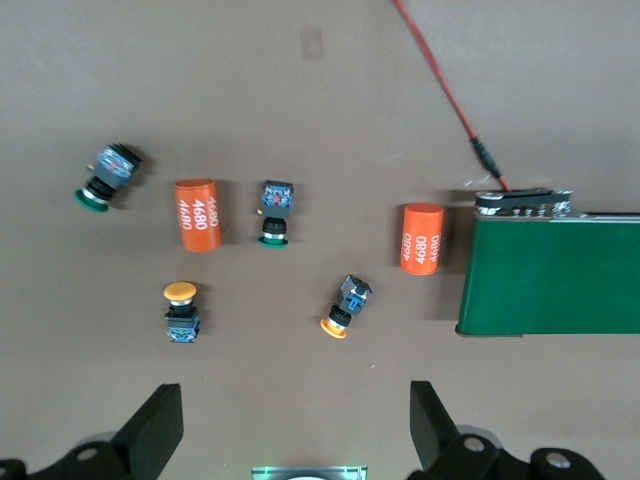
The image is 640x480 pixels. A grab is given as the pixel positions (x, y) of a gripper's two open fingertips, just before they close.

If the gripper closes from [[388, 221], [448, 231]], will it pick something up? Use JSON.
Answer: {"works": true}

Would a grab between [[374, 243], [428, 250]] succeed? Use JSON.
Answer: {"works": false, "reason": "finger_hits_object"}

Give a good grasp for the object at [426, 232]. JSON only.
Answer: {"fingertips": [[392, 234], [443, 236]]}

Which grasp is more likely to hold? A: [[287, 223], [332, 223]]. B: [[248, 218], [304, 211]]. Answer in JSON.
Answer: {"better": "B", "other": "finger_hits_object"}

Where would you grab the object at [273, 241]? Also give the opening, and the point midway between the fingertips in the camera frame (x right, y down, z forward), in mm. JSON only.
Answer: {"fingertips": [[251, 208], [298, 214]], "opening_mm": 59, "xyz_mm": [-60, -41, 477]}

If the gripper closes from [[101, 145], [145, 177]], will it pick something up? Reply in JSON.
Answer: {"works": true}

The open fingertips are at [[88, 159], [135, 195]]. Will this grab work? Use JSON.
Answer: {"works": true}

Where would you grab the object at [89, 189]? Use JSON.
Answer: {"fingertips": [[90, 162], [133, 193]]}

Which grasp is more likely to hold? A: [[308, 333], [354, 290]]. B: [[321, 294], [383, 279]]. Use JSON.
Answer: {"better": "B", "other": "finger_hits_object"}

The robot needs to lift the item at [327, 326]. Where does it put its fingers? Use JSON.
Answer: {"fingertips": [[318, 293], [370, 312]]}

